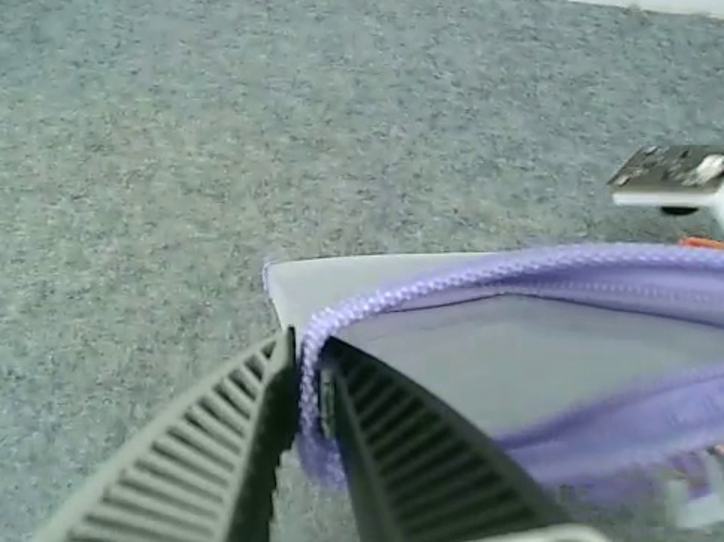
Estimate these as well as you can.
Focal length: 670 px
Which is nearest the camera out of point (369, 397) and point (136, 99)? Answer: Point (369, 397).
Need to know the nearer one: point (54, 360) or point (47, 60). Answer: Point (54, 360).
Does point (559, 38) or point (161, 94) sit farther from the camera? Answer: Point (559, 38).
